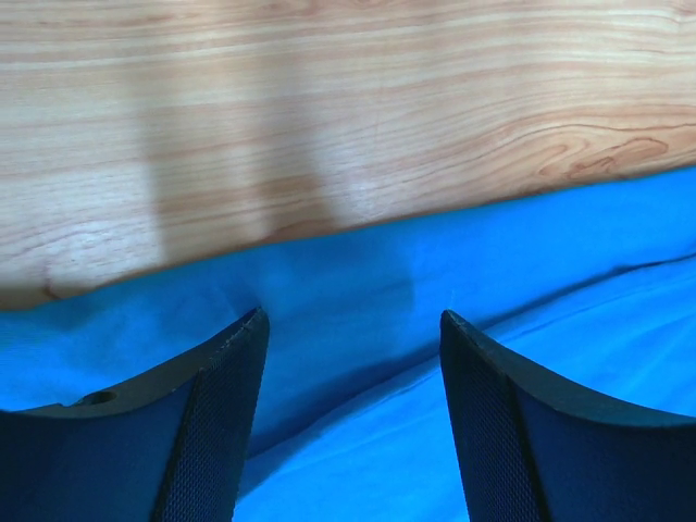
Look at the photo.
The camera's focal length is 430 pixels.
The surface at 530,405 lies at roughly 7.3 centimetres from the camera.
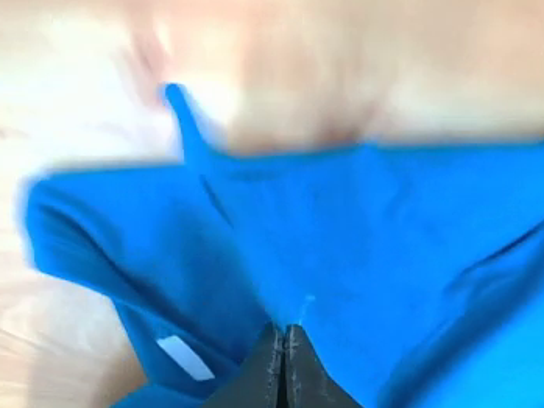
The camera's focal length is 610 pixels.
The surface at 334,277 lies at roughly 25.7 centimetres from the camera.
